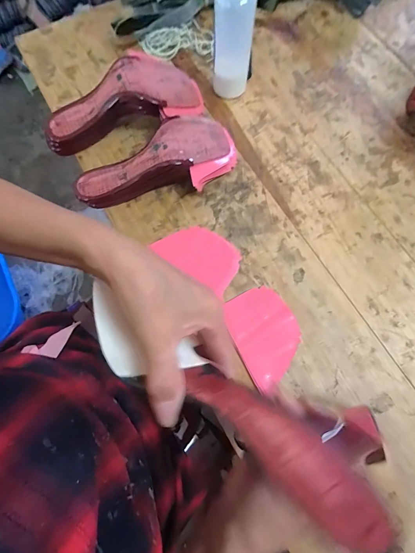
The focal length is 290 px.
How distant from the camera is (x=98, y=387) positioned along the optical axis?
35.6cm

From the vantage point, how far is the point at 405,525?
1.100 ft

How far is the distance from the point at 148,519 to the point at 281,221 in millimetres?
388

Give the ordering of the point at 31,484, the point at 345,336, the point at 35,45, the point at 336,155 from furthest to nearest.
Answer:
the point at 35,45 → the point at 336,155 → the point at 345,336 → the point at 31,484

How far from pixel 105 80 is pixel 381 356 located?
0.55 m

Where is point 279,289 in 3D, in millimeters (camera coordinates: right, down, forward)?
(103, 19, 415)

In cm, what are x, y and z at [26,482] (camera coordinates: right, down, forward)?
(-10.9, 12.4, 17.5)

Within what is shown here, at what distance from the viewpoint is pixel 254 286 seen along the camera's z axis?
416 millimetres

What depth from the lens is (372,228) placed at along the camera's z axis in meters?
0.45

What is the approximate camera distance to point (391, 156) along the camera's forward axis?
1.591 ft

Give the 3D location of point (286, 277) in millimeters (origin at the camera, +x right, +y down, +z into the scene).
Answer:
(115, 1, 421)

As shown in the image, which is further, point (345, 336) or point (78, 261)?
point (345, 336)

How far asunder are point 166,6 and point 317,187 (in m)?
0.43

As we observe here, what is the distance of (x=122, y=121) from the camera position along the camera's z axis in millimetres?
480

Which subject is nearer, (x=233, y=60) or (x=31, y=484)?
(x=31, y=484)

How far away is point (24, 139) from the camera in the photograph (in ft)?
4.37

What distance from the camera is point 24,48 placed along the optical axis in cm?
53.7

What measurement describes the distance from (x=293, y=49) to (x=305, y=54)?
1.01 inches

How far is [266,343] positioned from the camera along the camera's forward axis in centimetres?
38.1

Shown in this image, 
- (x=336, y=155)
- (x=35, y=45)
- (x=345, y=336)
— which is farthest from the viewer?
(x=35, y=45)

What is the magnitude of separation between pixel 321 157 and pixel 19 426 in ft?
1.71

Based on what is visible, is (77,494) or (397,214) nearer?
(77,494)

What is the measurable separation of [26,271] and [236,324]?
3.249ft
